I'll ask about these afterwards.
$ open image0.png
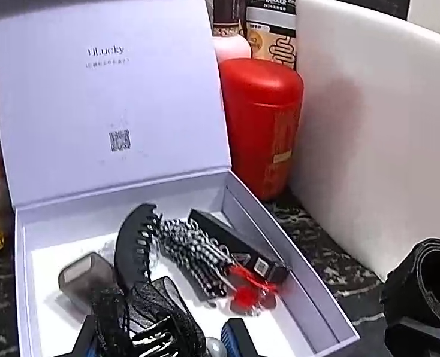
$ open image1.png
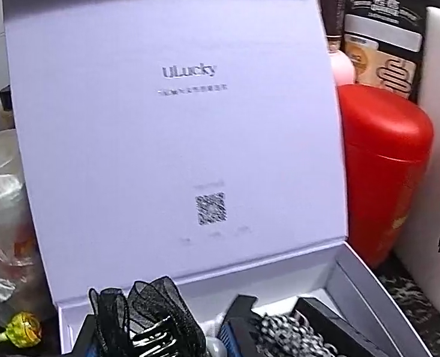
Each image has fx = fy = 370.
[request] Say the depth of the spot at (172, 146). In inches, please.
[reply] 9.0
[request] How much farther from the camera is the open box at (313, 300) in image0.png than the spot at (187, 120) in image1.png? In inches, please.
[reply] 2.0
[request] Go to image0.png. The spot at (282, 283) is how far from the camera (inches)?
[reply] 12.0
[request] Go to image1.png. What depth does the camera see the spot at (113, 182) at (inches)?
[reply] 8.6
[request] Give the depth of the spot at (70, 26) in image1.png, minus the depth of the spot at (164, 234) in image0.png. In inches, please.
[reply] -5.4
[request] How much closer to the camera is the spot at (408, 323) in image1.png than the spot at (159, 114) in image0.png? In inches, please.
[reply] 5.5
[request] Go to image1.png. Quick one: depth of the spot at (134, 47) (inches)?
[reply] 8.5
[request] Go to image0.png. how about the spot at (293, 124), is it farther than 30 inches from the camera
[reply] no
